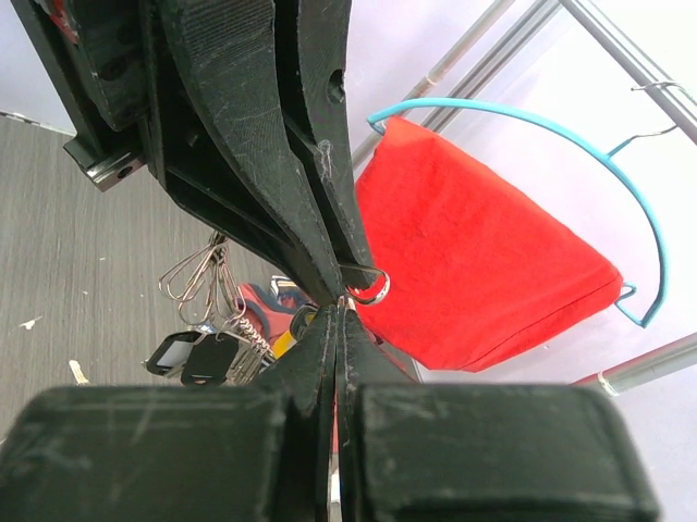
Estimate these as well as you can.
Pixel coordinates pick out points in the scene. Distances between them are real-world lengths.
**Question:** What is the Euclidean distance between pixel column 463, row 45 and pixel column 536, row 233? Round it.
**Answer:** 0.31 m

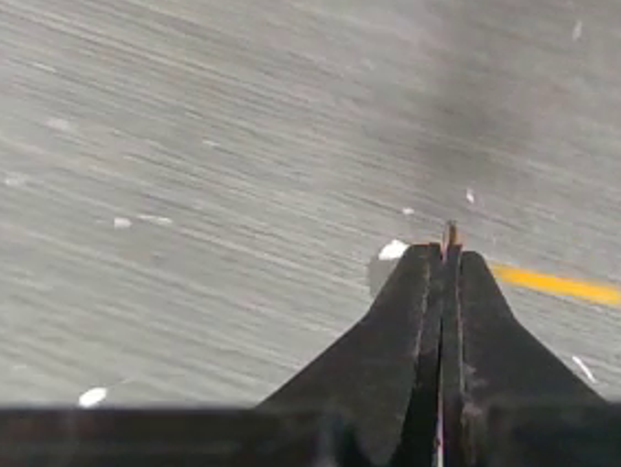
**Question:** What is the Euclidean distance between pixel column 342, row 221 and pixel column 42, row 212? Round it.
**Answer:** 0.09 m

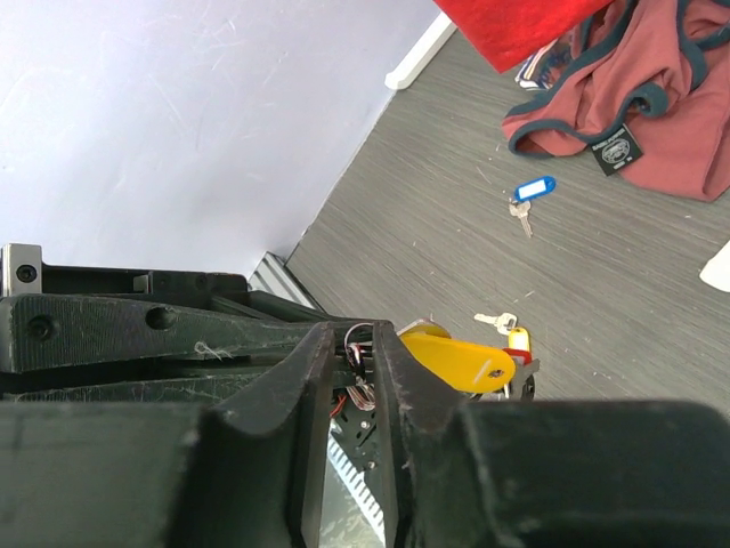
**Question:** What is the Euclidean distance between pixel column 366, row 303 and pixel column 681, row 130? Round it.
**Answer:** 0.42 m

